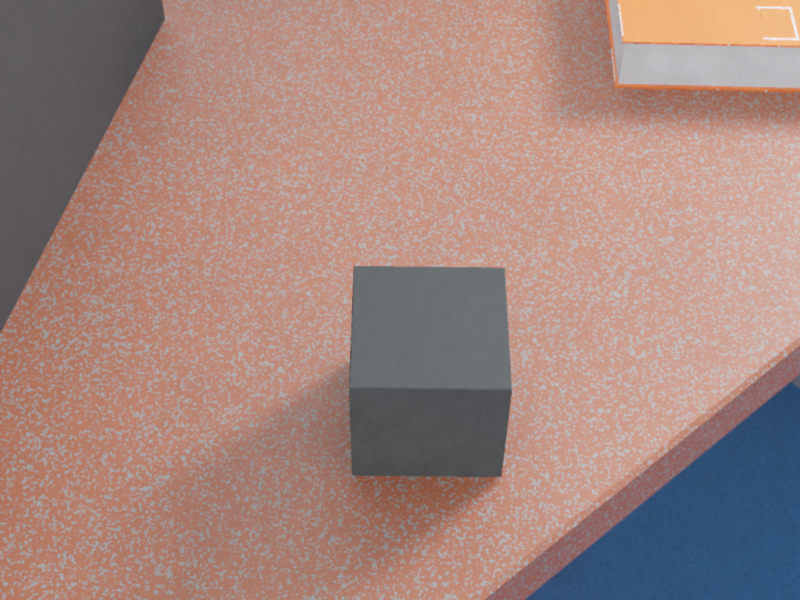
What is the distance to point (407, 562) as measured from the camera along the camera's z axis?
441 mm

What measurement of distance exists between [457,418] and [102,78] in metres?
0.225

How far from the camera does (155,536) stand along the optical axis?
0.447 meters

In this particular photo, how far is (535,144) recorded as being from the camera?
0.567 meters

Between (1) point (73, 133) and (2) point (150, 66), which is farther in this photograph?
(2) point (150, 66)

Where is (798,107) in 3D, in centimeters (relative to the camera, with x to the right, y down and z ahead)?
(17.1, -8.3, 58.3)

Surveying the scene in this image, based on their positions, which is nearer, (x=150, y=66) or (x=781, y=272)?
(x=781, y=272)

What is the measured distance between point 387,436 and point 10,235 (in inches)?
6.38

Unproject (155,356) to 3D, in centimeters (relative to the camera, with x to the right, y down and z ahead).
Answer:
(-8.9, 2.1, 49.4)

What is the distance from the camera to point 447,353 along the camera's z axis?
1.417 ft

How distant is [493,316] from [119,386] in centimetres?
14.0

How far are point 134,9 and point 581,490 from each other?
0.283 m

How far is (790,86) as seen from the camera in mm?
589

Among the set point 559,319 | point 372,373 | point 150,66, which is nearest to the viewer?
point 372,373

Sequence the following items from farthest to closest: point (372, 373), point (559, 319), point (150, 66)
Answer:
point (150, 66) → point (559, 319) → point (372, 373)

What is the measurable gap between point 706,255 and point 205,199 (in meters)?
0.200

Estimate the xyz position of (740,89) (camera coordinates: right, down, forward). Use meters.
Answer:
(0.148, -0.091, 0.589)

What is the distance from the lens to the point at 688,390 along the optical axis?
1.596ft

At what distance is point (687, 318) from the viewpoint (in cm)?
50.8

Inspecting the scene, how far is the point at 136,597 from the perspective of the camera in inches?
17.03

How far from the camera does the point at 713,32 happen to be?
574 mm

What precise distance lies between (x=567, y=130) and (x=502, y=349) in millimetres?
169
